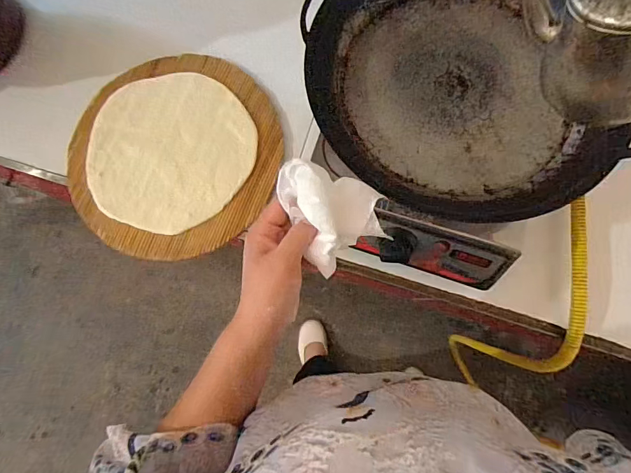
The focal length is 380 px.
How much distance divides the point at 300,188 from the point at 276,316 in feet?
0.361

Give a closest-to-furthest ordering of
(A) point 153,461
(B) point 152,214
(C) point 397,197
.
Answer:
(A) point 153,461, (C) point 397,197, (B) point 152,214

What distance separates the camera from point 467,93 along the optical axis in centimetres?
49.7

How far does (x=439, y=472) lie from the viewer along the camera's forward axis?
22.8cm

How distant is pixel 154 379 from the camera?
65.7 cm

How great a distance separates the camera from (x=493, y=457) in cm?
24.2

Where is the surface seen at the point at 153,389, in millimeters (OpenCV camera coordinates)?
(-277, 255, 657)

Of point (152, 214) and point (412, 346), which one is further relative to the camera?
point (412, 346)

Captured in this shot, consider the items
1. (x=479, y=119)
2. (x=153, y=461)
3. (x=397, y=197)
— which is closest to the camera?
(x=153, y=461)

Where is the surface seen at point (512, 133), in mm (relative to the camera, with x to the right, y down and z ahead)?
(246, -132, 490)

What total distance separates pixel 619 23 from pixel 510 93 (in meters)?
0.259

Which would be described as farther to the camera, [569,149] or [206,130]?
[206,130]

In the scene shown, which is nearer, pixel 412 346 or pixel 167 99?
pixel 167 99

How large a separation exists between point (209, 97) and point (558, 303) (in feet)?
2.119

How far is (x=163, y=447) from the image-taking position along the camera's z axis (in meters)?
0.307

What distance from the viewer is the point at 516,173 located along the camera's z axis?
48.2 cm

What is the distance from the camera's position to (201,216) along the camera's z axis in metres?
0.607

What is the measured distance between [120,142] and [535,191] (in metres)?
0.628

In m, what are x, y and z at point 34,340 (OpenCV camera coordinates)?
(-0.341, 0.125, 0.456)

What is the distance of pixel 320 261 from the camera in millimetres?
344

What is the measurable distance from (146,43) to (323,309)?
3.166ft

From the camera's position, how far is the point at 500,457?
0.243 meters

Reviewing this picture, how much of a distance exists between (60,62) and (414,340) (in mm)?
1283
